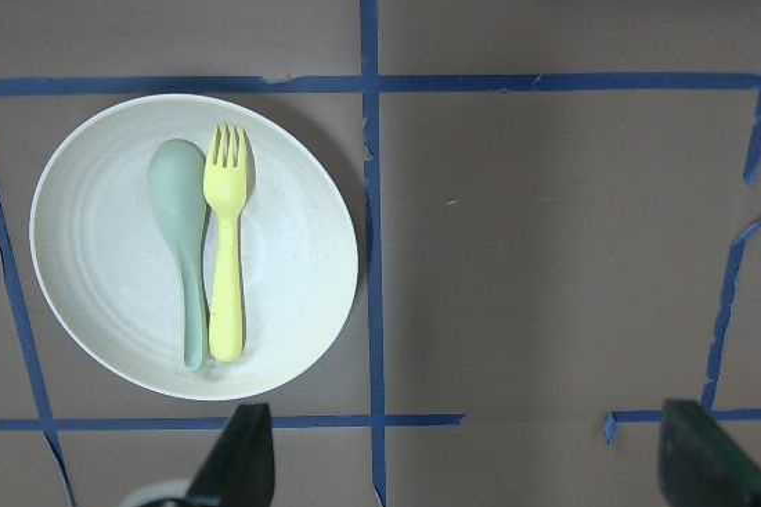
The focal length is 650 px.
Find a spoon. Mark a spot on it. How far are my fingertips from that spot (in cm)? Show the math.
Where the fingertips would meet: pixel (464, 416), depth ≈ 15.9 cm
Spoon: pixel (177, 161), depth ≈ 38.7 cm
Ahead = object depth − fingertip depth = 38.7 − 15.9 = 22.8 cm
Right of the fingertips ≈ -15.5 cm
Down from the fingertips ≈ -9.7 cm
Total distance = √(ahead² + right² + down²) = √(22.8² + (-15.5)² + (-9.7)²) = 29.2 cm
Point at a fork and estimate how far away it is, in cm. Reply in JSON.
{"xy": [227, 158], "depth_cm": 38.7}
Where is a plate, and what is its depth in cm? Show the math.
Location: (100, 255)
Edges: (43, 171), (343, 322)
Apparent size = √((343 − 43)² + (322 − 171)²) = 336 px
True size ≈ 19.8 cm
Distance from the camera = focal length × true size ÷ apparent size = 650 × 19.8 ÷ 336 = 38.3 cm
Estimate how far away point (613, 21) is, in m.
0.38
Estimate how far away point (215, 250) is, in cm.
41.7
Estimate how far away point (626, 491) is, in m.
0.50
